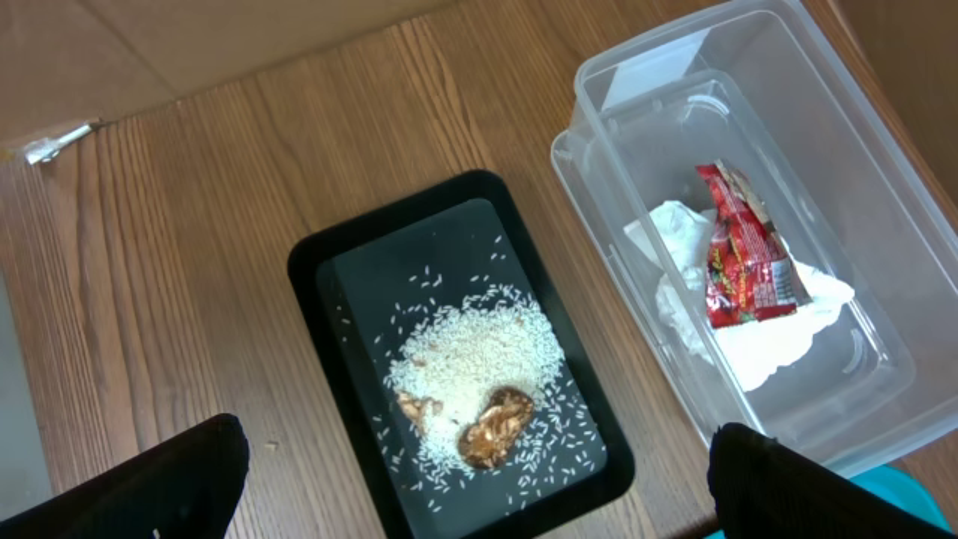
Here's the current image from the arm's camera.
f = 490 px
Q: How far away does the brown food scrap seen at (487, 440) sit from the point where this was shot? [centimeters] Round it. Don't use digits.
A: Thirty-eight centimetres
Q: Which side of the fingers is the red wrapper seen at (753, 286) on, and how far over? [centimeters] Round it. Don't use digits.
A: Right by twenty centimetres
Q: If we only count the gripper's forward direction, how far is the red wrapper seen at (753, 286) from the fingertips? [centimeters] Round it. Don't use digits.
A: Twenty-five centimetres
